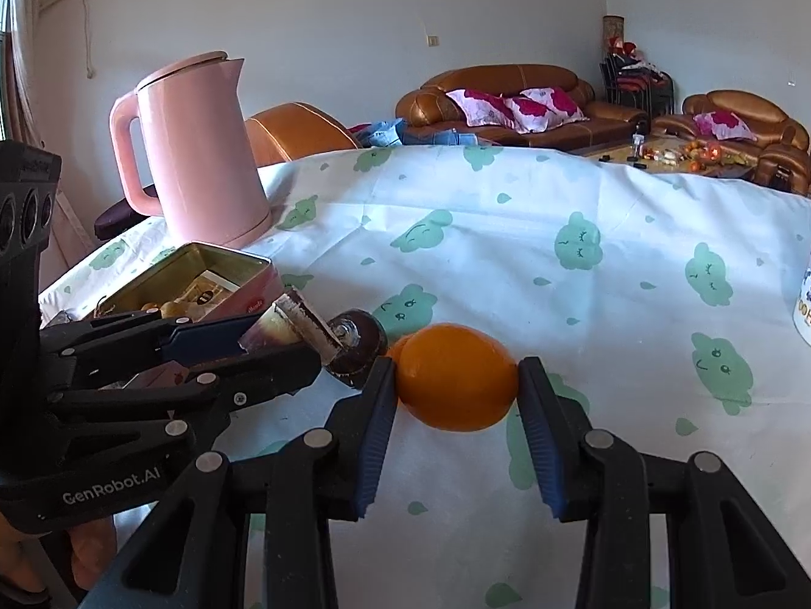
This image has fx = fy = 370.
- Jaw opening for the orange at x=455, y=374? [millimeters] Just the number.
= 37
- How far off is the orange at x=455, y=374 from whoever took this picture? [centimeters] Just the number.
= 10.6
